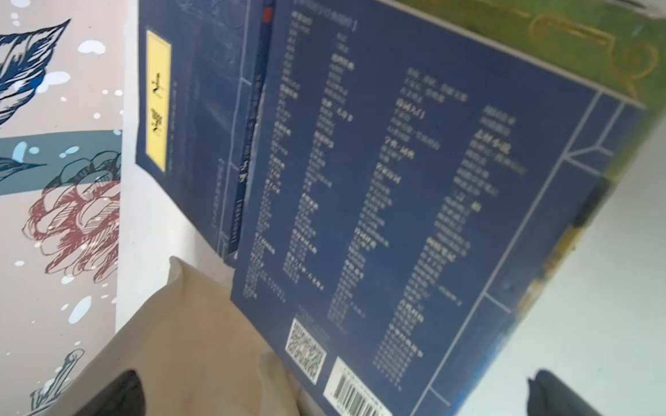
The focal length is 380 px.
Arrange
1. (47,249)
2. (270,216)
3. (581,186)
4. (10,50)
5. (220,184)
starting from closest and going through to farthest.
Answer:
(581,186), (270,216), (220,184), (10,50), (47,249)

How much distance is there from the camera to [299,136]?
0.548ft

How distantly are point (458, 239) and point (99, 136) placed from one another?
1.824 feet

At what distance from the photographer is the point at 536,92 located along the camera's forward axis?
0.101m

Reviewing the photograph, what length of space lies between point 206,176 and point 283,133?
95mm

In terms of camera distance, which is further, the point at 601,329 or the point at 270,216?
the point at 270,216

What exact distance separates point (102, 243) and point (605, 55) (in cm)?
73.1

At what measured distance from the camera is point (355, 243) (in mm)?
161

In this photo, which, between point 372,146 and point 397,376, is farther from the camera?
point 397,376

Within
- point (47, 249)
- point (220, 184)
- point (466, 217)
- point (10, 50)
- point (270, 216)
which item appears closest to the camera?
point (466, 217)

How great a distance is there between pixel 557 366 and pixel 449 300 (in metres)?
0.064

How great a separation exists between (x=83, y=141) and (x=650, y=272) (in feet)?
1.998

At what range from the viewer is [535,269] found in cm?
11.6

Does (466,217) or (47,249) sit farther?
(47,249)

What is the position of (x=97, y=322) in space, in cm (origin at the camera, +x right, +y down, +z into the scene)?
(-45.7, 20.3, 77.3)

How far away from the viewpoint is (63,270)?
64.7cm

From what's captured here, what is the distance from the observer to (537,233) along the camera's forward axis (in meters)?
0.112

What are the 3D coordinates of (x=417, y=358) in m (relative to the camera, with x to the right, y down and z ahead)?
(0.033, 0.054, 0.155)

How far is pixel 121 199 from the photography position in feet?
1.847

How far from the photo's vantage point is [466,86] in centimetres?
11.3

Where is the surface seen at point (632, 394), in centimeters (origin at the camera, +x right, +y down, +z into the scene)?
(11.0, 6.3, 14.6)

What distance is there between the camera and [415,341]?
0.153 metres
